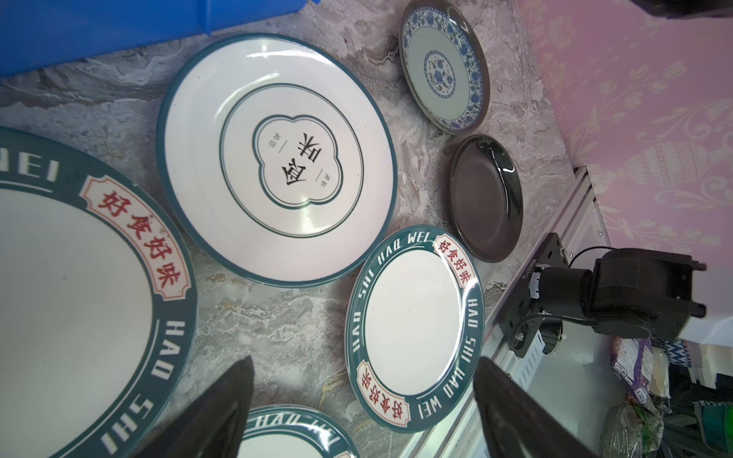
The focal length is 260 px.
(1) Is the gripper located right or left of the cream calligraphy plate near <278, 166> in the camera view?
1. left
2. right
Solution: 2
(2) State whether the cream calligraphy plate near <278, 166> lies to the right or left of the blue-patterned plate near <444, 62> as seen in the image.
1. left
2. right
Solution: 1
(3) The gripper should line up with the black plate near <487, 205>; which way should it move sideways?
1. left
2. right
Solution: 2
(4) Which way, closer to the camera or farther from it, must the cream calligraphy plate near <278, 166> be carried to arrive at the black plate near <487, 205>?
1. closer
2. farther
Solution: 2
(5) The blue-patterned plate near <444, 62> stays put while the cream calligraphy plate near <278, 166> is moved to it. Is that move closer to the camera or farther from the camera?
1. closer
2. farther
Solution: 2
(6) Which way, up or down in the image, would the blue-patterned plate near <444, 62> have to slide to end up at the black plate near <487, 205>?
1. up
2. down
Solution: 2
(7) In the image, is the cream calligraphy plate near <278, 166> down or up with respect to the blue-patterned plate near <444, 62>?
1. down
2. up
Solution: 1
